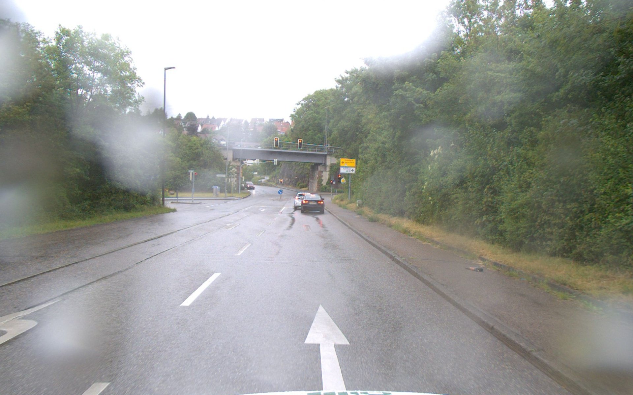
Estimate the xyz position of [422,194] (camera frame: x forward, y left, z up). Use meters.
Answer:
(24.58, -4.66, -0.01)

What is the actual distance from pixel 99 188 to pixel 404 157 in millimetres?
16466

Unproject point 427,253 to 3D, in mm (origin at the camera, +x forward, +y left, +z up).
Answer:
(13899, -2752, -1487)

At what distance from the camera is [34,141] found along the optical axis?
71.9ft

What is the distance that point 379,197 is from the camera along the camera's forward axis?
37.7m

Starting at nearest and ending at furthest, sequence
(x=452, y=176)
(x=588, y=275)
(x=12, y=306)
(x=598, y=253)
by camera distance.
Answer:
(x=12, y=306), (x=588, y=275), (x=598, y=253), (x=452, y=176)

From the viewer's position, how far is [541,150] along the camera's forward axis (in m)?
12.9

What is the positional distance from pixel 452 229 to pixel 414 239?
1.43m

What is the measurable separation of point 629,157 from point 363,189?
3724 cm

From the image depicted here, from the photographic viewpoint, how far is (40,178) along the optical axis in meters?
23.8

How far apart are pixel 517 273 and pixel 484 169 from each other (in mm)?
5553

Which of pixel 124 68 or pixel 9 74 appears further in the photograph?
pixel 124 68

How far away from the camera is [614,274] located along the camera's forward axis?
30.9 ft

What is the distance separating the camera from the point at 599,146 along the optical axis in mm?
10342

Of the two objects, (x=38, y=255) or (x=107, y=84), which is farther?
(x=107, y=84)

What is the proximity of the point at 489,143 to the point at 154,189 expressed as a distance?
89.1ft

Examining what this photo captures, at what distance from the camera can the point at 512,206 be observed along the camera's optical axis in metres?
13.5

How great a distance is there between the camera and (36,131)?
22294mm

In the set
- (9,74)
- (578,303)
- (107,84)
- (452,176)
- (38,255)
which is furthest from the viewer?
(107,84)

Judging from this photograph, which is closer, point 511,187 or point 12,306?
point 12,306

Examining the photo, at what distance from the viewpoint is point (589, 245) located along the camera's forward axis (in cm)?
1050

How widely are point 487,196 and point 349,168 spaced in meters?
39.8

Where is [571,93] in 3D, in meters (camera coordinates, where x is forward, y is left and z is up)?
(12.58, -5.91, 2.27)
